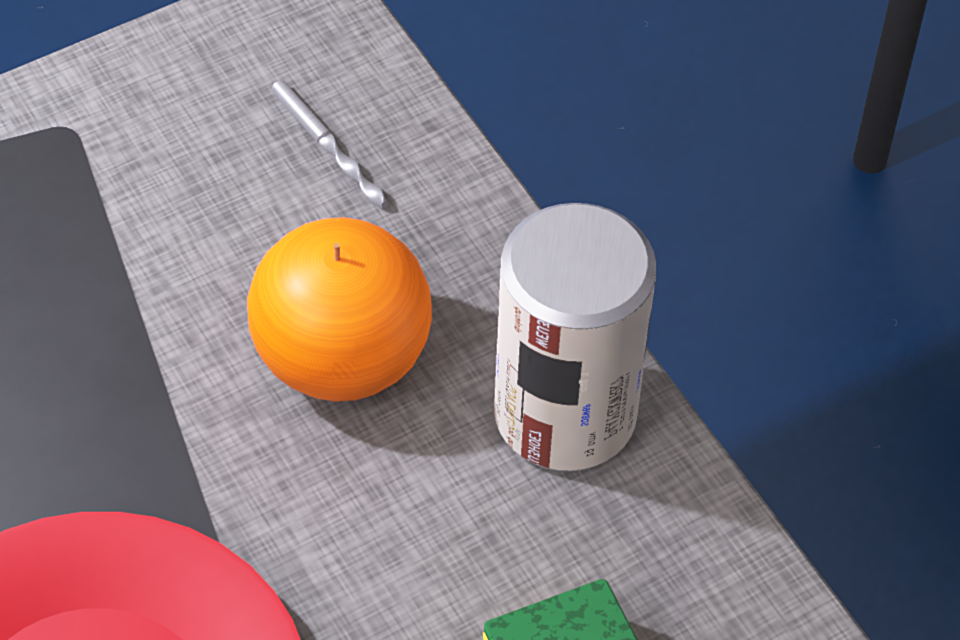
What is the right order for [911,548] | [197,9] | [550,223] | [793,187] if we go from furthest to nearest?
[793,187]
[911,548]
[197,9]
[550,223]

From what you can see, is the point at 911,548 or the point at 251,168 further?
the point at 911,548

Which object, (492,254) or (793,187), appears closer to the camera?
(492,254)

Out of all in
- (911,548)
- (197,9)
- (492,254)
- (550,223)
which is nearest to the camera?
(550,223)

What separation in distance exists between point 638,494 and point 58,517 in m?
0.26

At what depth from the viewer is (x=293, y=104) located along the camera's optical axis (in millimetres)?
1239

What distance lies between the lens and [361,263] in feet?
3.60

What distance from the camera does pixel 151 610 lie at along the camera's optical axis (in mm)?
1076

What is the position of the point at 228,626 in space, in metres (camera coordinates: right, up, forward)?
(-0.108, -0.132, 1.066)

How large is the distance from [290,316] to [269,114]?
184mm

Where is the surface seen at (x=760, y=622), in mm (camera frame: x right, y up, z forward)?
(123, -133, 1086)

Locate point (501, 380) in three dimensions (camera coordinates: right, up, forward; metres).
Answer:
(0.010, -0.027, 1.101)

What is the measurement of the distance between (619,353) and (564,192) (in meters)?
0.94

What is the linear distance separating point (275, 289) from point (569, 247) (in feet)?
0.46

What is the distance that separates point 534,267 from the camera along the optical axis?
1043 mm

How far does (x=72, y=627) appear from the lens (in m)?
1.07

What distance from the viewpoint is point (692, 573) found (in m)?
1.10

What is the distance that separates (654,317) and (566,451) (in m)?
0.82

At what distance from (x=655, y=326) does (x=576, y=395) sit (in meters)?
0.85

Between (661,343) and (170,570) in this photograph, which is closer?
(170,570)

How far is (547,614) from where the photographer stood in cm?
105.3

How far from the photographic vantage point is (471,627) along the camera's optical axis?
108.1cm

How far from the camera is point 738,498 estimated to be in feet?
3.68
